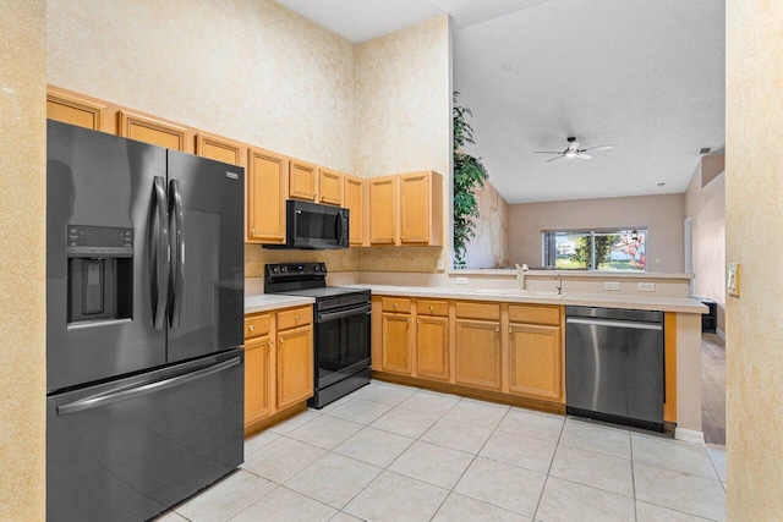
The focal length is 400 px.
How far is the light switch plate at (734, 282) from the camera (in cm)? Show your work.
Opposite edges: (733, 263), (733, 296)
Physical span: about 11.2 cm
Apparent span = 296 - 263 = 33 px
Distance from the camera = focal length * physical span / apparent span = 400 * 11.2 / 33 = 135.8 cm
